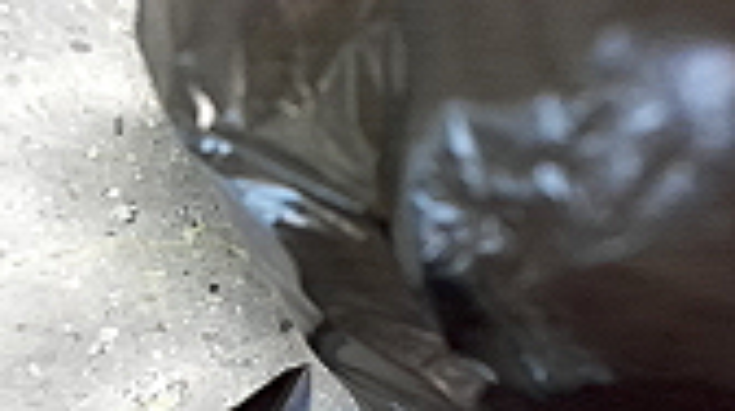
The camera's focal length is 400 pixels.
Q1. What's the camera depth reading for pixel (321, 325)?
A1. 12.8 centimeters.

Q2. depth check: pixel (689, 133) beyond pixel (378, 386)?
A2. Nope.

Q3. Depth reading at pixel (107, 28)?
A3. 11.7 centimeters.

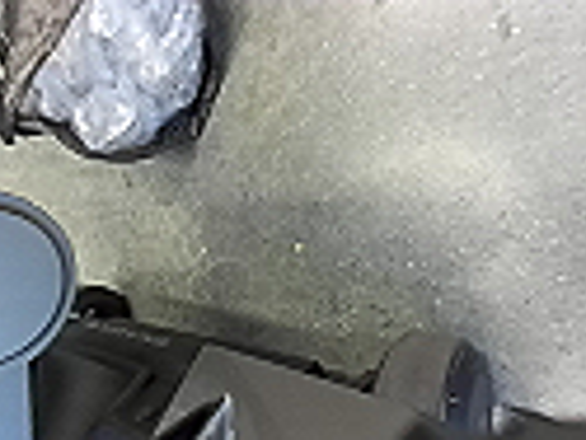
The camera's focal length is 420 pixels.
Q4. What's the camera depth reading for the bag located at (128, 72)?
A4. 50.8 centimeters.

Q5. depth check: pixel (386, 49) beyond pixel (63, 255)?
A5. Yep.

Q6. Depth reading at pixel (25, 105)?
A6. 49.5 centimeters.

